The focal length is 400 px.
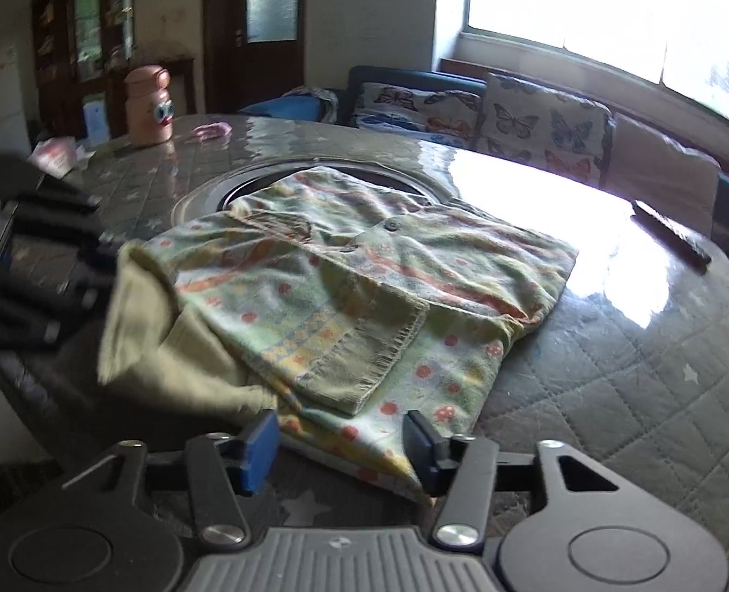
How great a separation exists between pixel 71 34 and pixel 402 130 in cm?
419.9

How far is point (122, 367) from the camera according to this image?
15.7cm

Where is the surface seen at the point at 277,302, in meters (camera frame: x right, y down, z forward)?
(-0.056, 0.004, 0.252)

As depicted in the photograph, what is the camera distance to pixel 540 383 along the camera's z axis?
0.762ft

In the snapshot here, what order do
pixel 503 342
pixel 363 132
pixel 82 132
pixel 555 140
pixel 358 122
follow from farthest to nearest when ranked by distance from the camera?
pixel 82 132, pixel 358 122, pixel 555 140, pixel 363 132, pixel 503 342

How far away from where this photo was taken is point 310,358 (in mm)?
222

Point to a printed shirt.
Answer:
(383, 273)

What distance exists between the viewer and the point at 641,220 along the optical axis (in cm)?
51.9

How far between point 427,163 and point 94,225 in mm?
481

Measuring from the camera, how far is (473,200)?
463 mm

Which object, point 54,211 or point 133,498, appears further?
point 54,211

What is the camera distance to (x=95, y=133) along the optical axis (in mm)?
3505

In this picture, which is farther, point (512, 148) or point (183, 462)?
point (512, 148)

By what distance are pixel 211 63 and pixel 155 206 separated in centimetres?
265.8

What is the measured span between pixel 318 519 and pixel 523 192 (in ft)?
1.65

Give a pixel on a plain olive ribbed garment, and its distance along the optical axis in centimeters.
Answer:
(163, 364), 17.1 centimeters

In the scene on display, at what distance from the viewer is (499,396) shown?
222 mm

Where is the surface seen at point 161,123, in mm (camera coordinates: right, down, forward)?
(-363, -323, 611)

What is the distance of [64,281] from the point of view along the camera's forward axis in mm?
279
